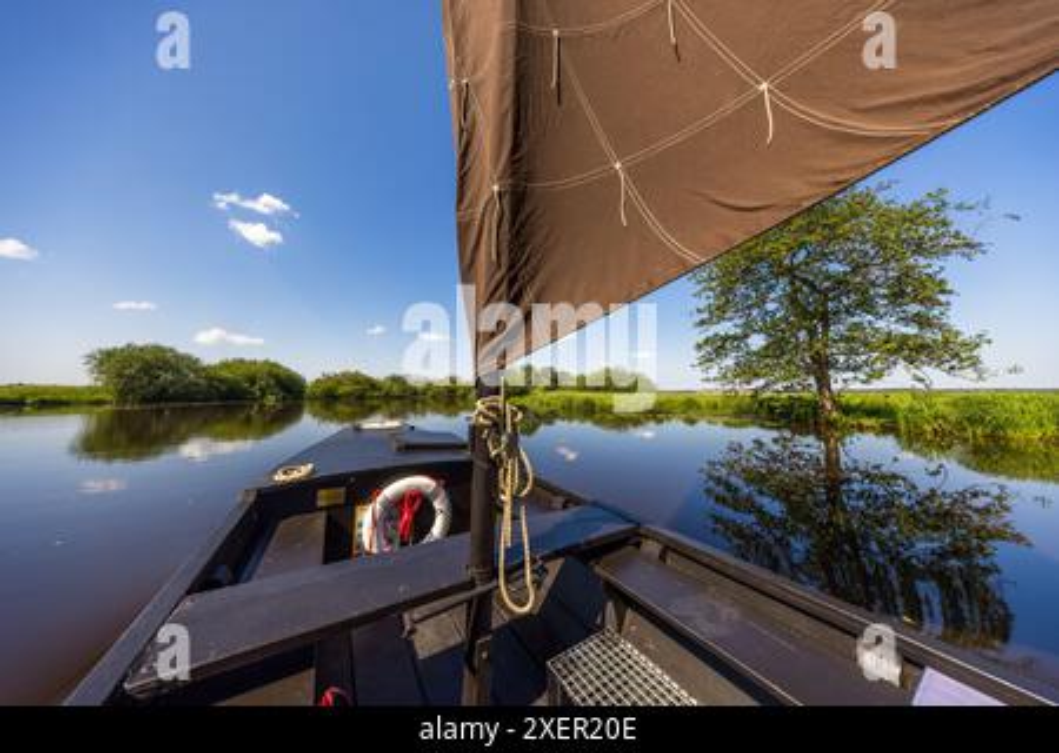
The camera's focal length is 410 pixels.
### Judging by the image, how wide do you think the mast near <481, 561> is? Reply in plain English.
Around 0.3 ft, I'd say.

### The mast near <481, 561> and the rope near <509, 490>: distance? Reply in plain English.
It's about 1.0 ft.

